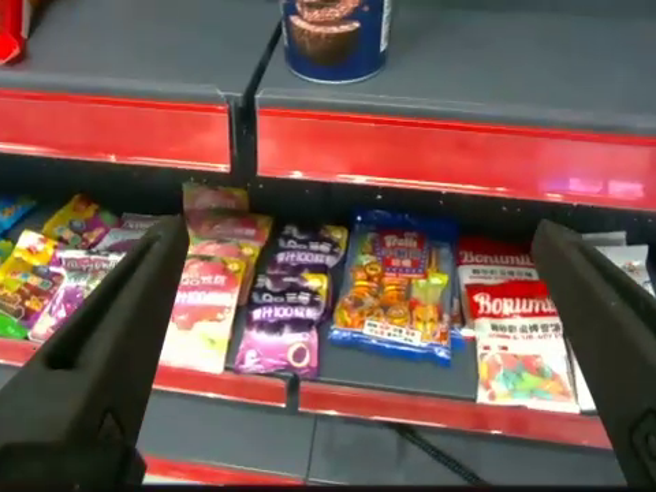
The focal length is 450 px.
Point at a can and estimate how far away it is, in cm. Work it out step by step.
Pixel: (335, 29)
Edge pixels: (283, 41), (387, 41)
Apparent size = 387 - 283 = 104 px
True size: about 6.2 cm
Distance = focal length * true size / apparent size = 450 * 6.2 / 104 = 26.8 cm
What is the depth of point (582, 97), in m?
0.26
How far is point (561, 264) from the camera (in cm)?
11.1
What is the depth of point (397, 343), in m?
0.58
